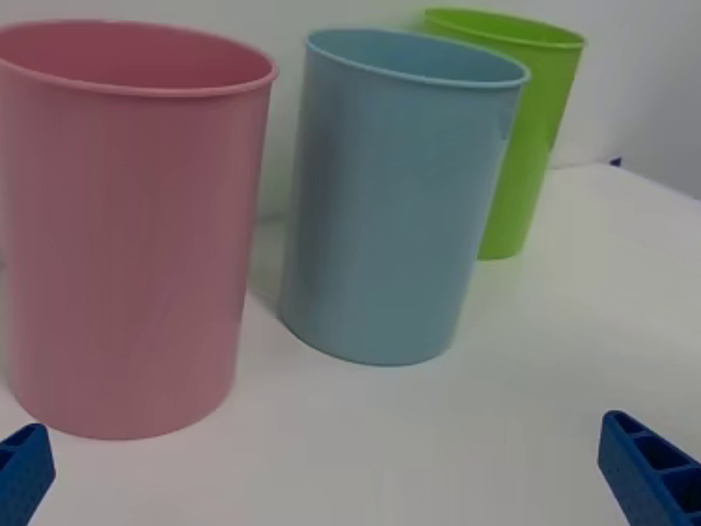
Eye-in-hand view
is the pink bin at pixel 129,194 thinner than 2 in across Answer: No
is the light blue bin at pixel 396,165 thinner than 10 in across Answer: Yes
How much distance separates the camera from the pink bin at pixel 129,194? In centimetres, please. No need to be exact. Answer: Approximately 38 cm
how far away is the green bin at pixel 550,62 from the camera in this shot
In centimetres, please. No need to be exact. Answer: Approximately 66 cm
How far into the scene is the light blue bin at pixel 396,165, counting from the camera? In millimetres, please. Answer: Approximately 493 mm
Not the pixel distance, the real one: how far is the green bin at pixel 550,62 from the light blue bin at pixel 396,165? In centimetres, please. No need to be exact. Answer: Approximately 25 cm
